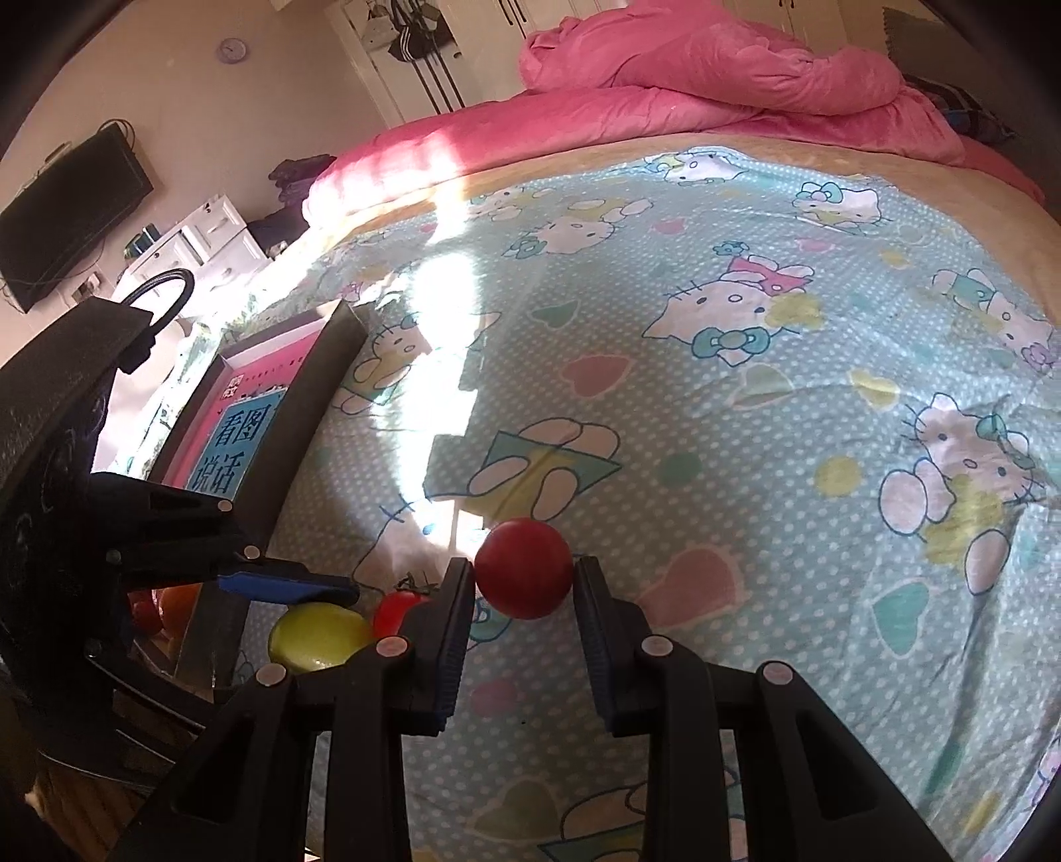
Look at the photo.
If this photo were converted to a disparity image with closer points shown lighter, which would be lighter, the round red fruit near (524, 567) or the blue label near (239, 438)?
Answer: the round red fruit
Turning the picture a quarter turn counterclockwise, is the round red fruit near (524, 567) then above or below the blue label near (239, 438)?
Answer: above
